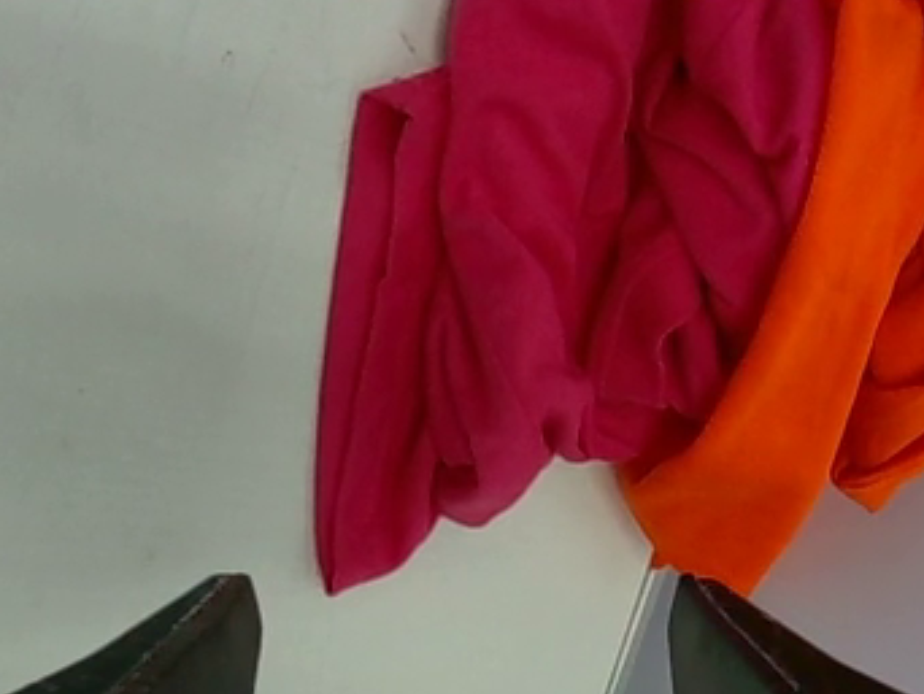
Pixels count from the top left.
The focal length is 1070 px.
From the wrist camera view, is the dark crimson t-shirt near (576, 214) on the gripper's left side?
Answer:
No.
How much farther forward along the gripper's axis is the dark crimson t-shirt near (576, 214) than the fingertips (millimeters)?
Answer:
About 181 mm.
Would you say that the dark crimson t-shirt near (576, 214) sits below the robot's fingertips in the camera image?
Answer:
No.
